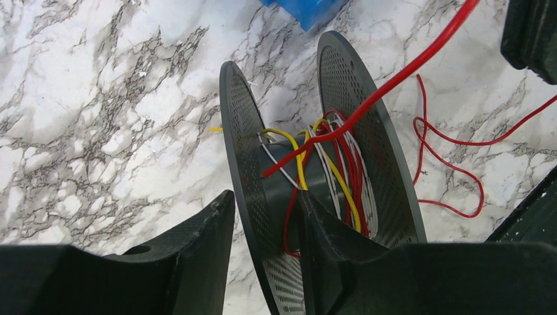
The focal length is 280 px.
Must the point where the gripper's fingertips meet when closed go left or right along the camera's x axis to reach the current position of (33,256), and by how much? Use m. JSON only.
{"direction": "left", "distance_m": 0.022}

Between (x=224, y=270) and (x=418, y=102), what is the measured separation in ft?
0.890

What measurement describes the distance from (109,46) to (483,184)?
0.442m

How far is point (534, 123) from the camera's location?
290mm

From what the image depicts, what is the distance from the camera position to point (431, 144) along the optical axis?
29.7cm

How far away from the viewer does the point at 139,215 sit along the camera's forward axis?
319 millimetres

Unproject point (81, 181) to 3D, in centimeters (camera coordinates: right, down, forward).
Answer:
(-23.0, 2.4, 32.5)

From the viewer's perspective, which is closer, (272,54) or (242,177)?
(242,177)

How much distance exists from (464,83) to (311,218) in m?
0.285

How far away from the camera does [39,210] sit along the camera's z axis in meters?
0.328

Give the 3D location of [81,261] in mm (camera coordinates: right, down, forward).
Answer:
(-26, 13, 37)

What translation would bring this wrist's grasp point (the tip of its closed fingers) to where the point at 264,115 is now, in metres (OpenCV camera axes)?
(-0.011, -0.069, 0.162)

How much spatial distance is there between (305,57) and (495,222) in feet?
0.865

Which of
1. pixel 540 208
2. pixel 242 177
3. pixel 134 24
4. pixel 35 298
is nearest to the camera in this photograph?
pixel 35 298

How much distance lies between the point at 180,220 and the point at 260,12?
0.814 feet

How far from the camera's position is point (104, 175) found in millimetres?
323

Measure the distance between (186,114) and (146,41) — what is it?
0.327 feet

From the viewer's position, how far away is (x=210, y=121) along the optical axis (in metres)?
0.316

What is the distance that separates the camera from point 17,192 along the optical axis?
0.331 metres

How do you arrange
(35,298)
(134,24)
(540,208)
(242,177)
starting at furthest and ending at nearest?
(134,24) → (540,208) → (242,177) → (35,298)

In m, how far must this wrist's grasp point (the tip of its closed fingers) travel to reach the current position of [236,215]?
0.172

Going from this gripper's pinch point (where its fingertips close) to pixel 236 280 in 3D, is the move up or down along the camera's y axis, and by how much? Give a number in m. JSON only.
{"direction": "down", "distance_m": 0.111}

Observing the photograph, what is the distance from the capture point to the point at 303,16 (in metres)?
0.267

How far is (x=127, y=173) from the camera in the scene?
32.1cm

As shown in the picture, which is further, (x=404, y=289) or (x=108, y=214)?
(x=108, y=214)

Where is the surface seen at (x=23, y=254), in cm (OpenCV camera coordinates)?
(-3.0, 1.1, 3.3)

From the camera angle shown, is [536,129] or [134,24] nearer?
[536,129]
